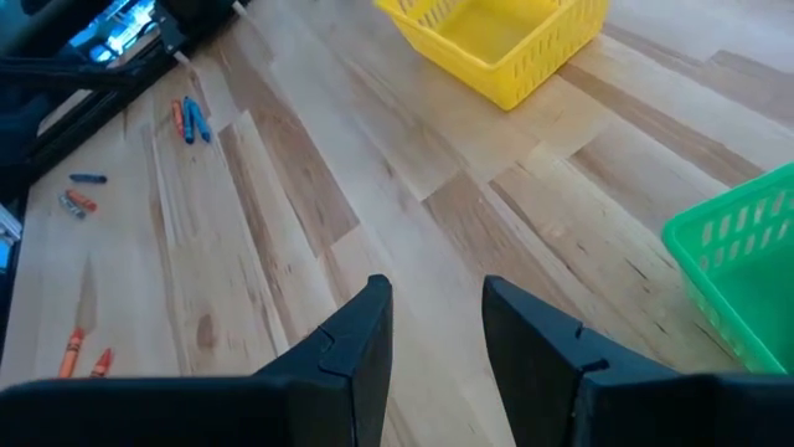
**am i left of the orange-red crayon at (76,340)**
No

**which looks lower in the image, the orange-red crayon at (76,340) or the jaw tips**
The orange-red crayon at (76,340)

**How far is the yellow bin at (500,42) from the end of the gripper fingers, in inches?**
10.9 inches

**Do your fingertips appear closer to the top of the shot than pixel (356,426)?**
Yes

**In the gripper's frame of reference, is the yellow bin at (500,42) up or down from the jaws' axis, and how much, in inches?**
Up 3.1 inches

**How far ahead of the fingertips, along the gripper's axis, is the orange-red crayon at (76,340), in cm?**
21.6 centimetres

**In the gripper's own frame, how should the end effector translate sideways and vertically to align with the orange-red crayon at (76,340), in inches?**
Left 12.7 inches; down 7.1 inches

